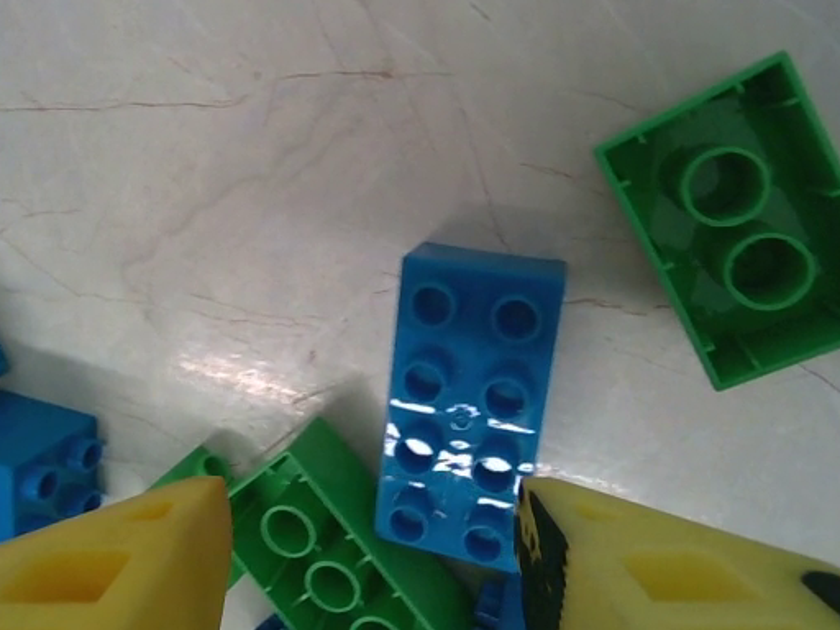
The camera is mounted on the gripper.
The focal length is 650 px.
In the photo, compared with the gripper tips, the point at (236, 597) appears lower.
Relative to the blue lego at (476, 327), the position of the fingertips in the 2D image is lower.
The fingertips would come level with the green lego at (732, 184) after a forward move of 4.1 cm.
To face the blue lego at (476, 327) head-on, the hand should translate 2.1 cm to the right and 0.7 cm up.
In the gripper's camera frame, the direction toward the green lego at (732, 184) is up.
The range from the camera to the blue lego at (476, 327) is 12.6 cm.
